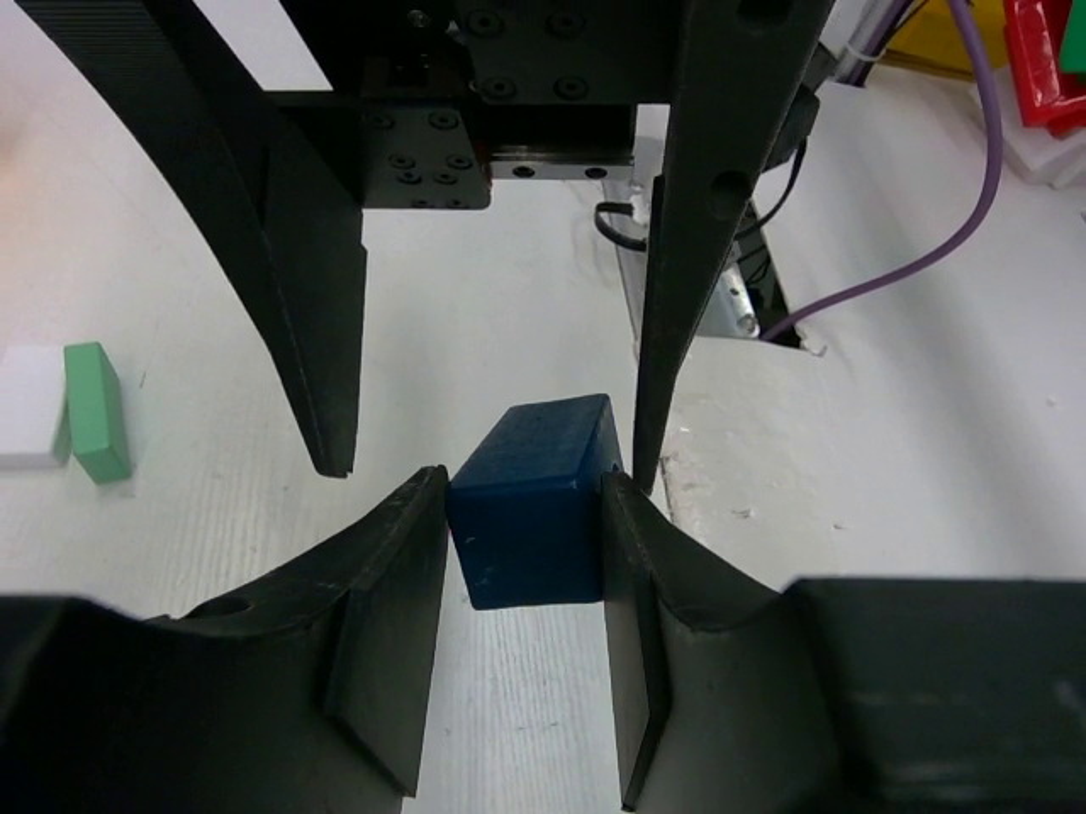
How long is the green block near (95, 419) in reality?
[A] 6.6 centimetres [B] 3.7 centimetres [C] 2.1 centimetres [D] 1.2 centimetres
A
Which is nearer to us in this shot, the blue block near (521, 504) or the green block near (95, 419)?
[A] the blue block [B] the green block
A
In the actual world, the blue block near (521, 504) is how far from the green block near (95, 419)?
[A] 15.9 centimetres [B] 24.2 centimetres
B
